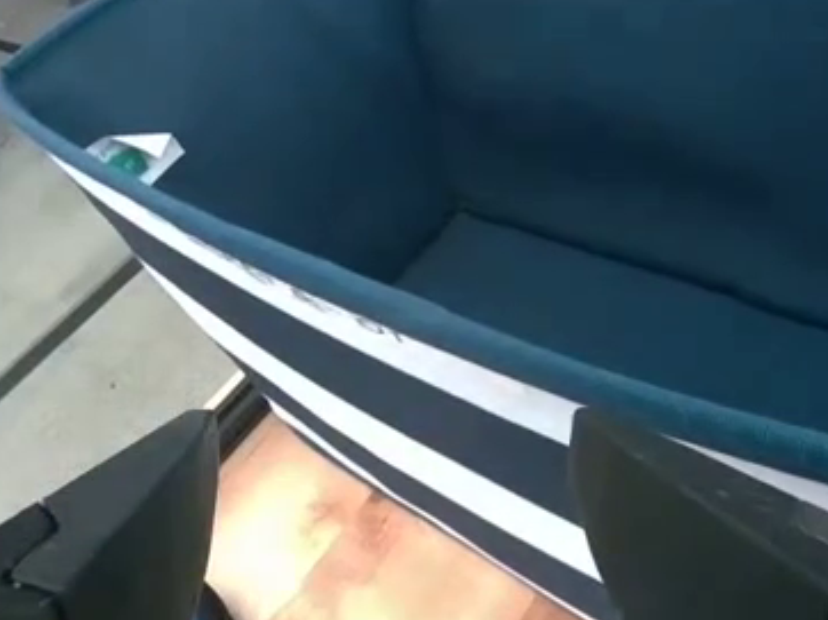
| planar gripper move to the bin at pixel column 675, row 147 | Right by 6.6 in / up by 0.2 in |
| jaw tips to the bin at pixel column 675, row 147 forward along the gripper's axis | 11.7 in |
